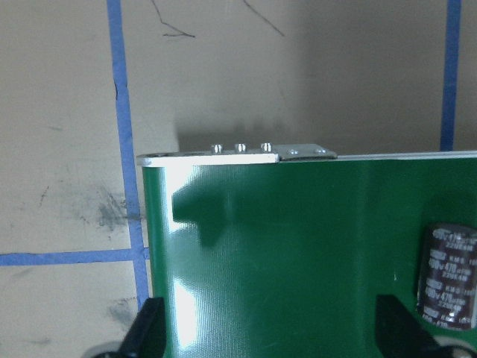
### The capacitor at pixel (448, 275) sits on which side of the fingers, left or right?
right

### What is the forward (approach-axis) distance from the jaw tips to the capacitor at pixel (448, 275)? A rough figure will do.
4 cm

